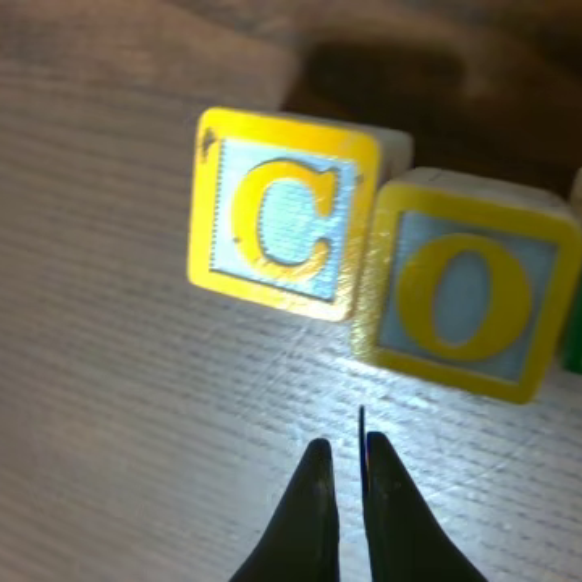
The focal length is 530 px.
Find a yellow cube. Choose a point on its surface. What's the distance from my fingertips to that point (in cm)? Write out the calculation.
Where the fingertips would meet: pixel (331, 481), depth ≈ 9.5 cm
Yellow cube: pixel (476, 248), depth ≈ 7.5 cm
Forward = object depth − fingertip depth = 7.5 − 9.5 = -2.0 cm
Right of the fingertips ≈ 2.1 cm
Down from the fingertips ≈ -4.1 cm
Straight-line distance = √(forward² + right² + down²) = √((-2.0)² + 2.1² + (-4.1)²) = 5.0 cm
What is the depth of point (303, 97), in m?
0.107
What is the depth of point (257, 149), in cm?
8.0
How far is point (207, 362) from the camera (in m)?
0.132
